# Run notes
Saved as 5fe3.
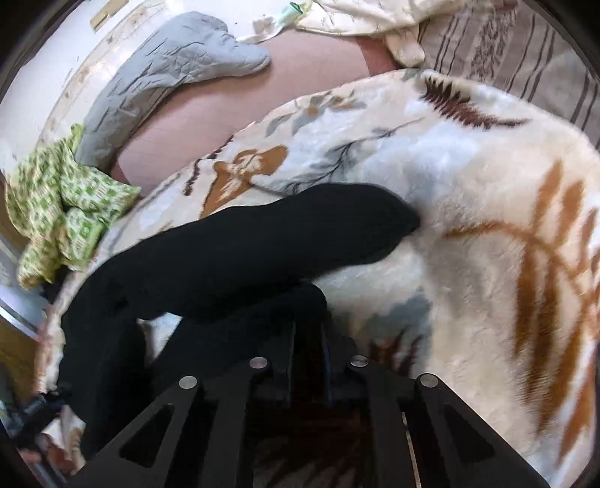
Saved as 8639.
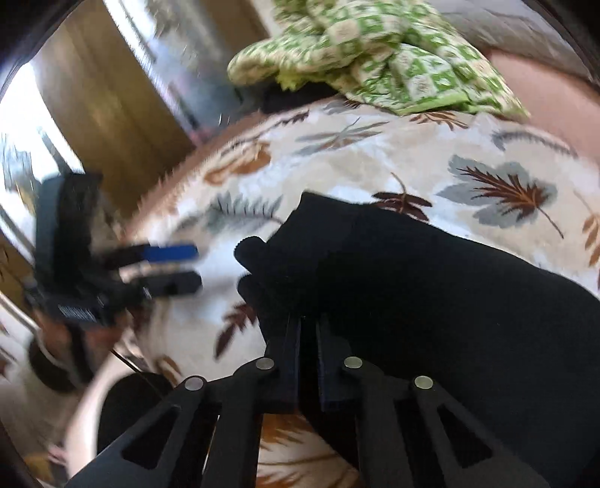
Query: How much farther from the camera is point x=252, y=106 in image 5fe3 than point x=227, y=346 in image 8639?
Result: 21.4 centimeters
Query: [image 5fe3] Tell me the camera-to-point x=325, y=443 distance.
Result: 7.6 centimeters
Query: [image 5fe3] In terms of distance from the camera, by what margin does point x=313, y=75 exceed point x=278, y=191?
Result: 13.4 centimeters
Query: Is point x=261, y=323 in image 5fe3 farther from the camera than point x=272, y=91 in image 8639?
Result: nope
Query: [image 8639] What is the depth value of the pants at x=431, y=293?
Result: 12.4 centimeters
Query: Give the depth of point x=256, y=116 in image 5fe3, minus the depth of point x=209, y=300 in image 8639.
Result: 19.7 centimeters
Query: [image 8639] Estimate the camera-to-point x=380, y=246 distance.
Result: 15.6 centimeters
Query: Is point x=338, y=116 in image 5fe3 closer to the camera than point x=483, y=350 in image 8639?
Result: nope
